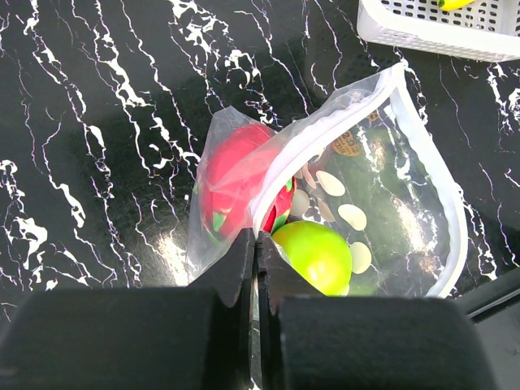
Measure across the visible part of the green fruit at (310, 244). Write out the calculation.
Actual span: about 7.4 cm
Edge pixels: (289, 223), (348, 283)
Span in pixels = sqrt((348 - 289)^2 + (283 - 223)^2) = 84 px
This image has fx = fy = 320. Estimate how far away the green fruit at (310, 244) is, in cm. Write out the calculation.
Distance from the camera = focal length * actual span / span in pixels = 320 * 7.4 / 84 = 28.2 cm
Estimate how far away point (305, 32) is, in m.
0.378
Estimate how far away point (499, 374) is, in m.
0.408
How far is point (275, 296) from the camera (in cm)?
7.7
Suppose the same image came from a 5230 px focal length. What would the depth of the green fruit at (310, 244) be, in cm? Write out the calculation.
Distance from the camera = focal length * actual span / span in pixels = 5230 * 7.4 / 84 = 460.7 cm
